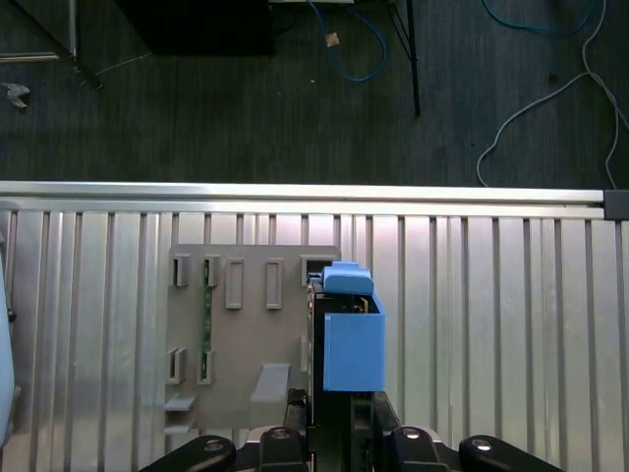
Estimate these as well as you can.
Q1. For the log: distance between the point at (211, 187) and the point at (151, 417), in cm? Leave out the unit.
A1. 28.4

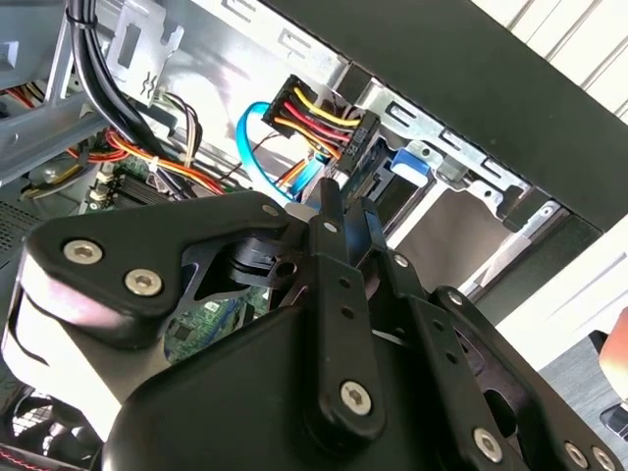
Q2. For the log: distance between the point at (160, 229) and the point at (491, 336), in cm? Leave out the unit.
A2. 9.1

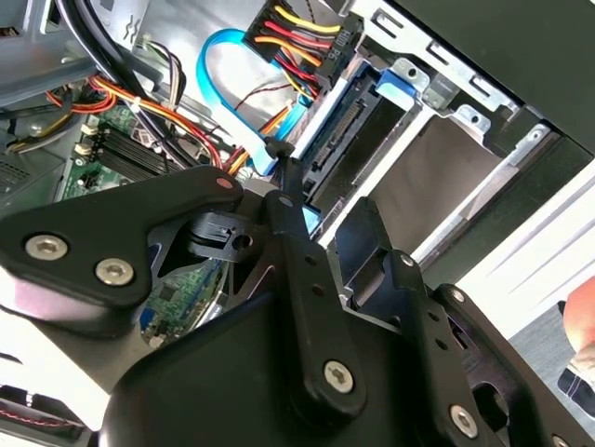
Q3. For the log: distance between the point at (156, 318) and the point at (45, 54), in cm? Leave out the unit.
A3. 30.3

